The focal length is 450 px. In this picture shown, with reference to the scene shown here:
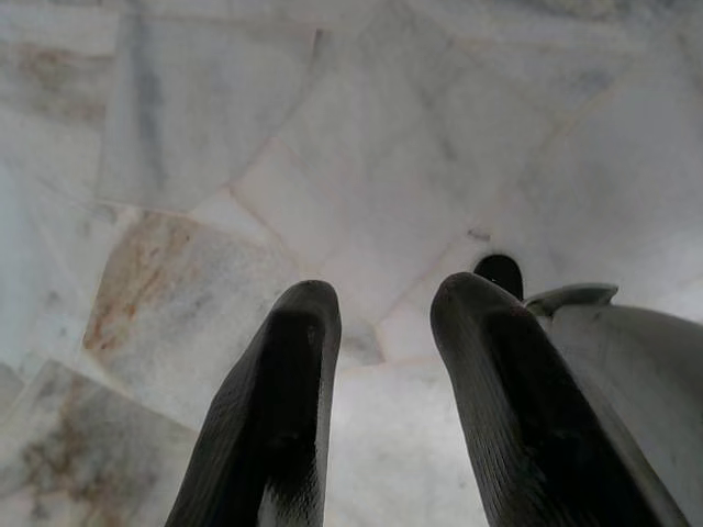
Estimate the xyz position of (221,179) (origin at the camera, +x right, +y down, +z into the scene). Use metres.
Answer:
(-0.217, -0.136, 0.722)

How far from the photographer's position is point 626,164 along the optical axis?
0.613 metres

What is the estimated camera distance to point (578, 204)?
0.619 m

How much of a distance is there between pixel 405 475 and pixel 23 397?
69.8cm

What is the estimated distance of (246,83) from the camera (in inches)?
27.91

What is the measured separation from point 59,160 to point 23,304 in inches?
10.60

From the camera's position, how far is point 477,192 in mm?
643

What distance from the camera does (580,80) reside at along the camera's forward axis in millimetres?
623

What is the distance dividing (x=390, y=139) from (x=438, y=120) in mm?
76

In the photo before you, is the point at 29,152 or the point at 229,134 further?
the point at 29,152

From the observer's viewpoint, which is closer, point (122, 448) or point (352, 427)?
point (352, 427)

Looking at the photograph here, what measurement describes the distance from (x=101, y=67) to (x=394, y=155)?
21.23 inches

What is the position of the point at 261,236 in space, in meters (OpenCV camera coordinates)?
(-0.149, -0.043, 0.712)

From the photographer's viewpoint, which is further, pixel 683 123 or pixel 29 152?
pixel 29 152

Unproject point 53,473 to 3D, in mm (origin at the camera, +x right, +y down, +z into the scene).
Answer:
(-546, 380, 804)

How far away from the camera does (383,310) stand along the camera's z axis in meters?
0.676

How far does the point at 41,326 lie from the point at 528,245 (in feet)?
2.755

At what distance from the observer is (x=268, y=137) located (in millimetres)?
705

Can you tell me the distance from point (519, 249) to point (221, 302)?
46.8 centimetres

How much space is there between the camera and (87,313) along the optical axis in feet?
2.563

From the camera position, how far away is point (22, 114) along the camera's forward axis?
0.809 meters
